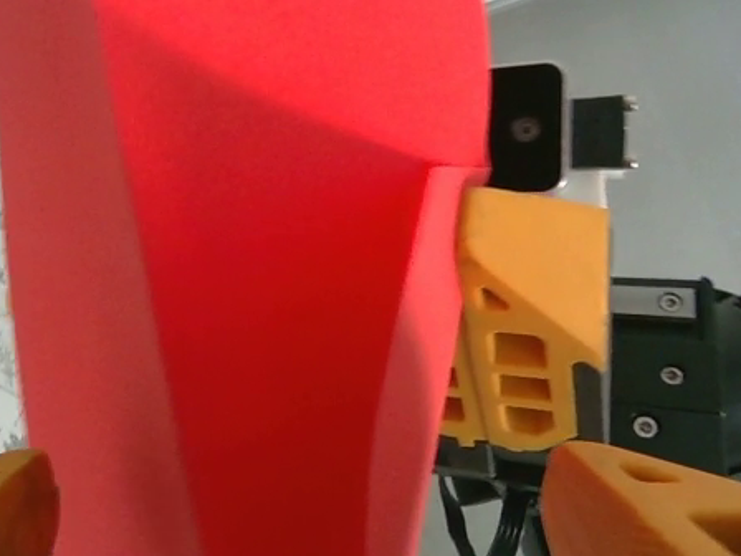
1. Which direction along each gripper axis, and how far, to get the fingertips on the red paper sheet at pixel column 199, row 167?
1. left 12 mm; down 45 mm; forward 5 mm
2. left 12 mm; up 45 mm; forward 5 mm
2
